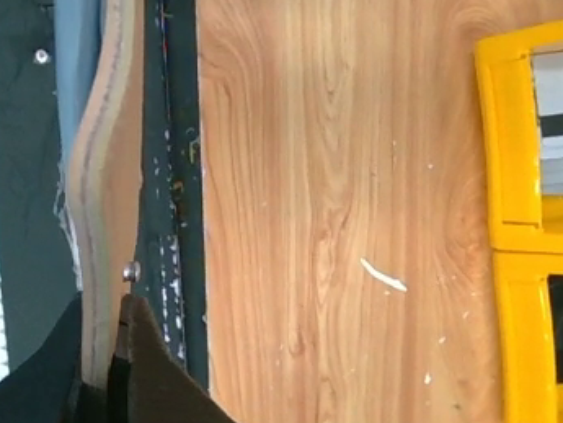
Find the depth of the spot at (483, 307).
18.3 inches
what depth is the spot at (36, 35) at
16.4 inches
How much distance separates the camera from the spot at (302, 322)?
17.9 inches
Depth of the spot at (467, 152) from the viewer?
17.8 inches
Camera-to-spot at (206, 92) range?
17.1 inches
